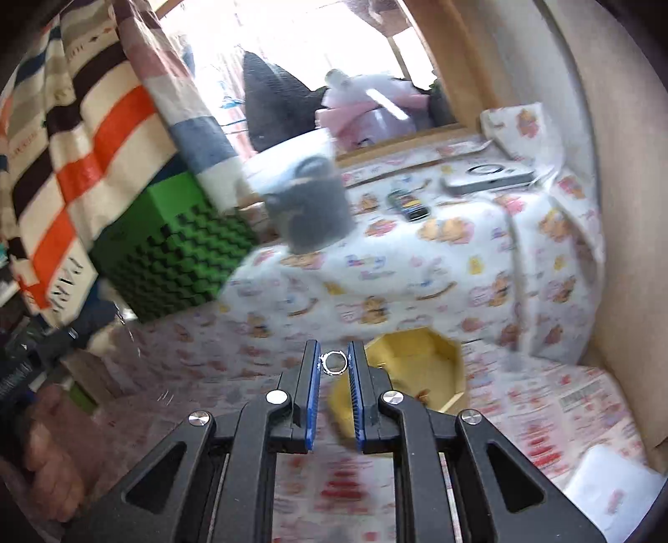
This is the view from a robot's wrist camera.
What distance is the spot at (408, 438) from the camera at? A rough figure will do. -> Roughly 6 centimetres from the viewpoint.
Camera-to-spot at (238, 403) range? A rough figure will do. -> Somewhere near 30 centimetres.
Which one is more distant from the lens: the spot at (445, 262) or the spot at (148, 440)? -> The spot at (148, 440) is the more distant one.
